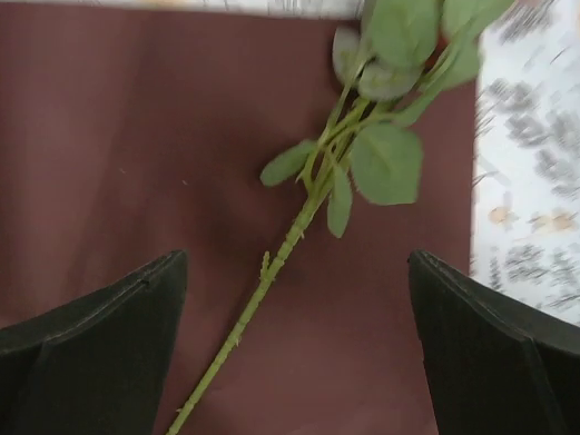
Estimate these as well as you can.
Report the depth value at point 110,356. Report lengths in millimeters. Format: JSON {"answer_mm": 92}
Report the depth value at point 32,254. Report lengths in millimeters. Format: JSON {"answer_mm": 224}
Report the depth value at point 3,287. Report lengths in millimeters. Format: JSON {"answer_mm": 225}
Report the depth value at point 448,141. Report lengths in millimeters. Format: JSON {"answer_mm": 238}
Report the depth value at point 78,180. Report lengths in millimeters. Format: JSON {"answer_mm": 220}
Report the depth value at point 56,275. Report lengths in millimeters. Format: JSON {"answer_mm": 227}
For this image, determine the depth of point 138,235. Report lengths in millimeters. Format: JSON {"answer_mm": 229}
